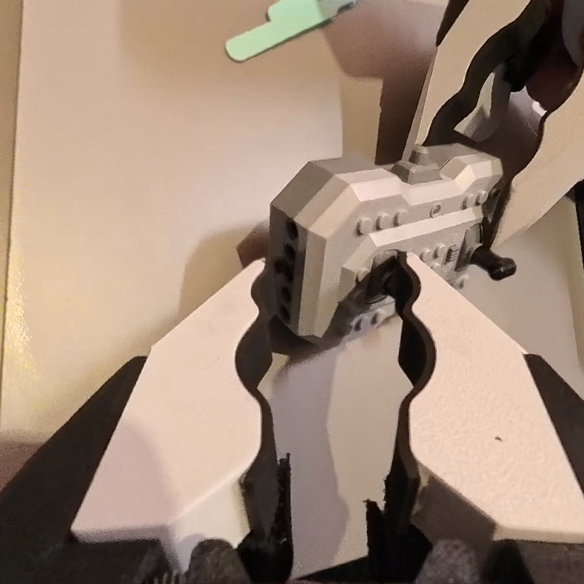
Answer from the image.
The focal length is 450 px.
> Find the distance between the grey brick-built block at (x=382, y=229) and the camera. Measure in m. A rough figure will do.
Roughly 0.14 meters from the viewpoint.
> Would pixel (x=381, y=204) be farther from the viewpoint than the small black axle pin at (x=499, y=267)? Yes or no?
no
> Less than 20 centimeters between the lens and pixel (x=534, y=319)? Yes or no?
no
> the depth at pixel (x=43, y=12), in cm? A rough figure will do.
That's 16 centimeters.
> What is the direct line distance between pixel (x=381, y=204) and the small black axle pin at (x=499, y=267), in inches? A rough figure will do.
They're about 3 inches apart.
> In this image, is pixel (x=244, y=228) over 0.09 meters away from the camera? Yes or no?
yes
